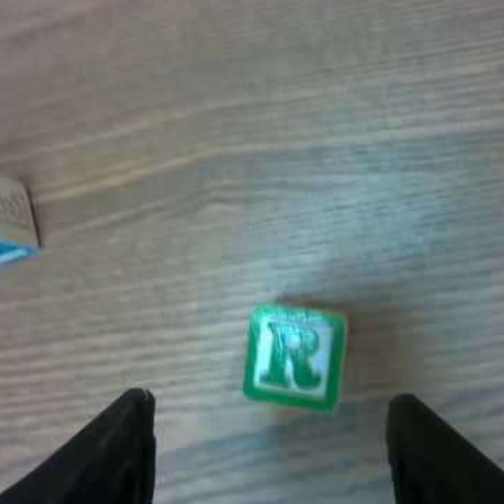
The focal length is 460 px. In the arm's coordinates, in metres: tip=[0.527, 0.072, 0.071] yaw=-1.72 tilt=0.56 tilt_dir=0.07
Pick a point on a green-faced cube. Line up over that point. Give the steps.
Green-faced cube: at (296, 335)
Where the gripper would land: (305, 380)
Gap right in the image ≈ -0.002 m
Gap up in the image ≈ 0.014 m
Image right, in the arm's axes = (cos(yaw), sin(yaw)) = (cos(-1.72), sin(-1.72)) = (-0.149, -0.989)
Image up, in the arm's axes = (-sin(yaw), cos(yaw)) = (0.989, -0.149)
Move = gap right × image right + gap up × image up = -0.002 × (-0.149, -0.989) + 0.014 × (0.989, -0.149) = (0.014, 0.000) m
Target = tip + move = (0.527, 0.072) + (0.014, 0.000) = (0.541, 0.072) m
Distance to move = √(0.014² + 0.000²) = 0.014 m
Lined up to begin with (within 0.02 m)? 0.014 < 0.02, so yes
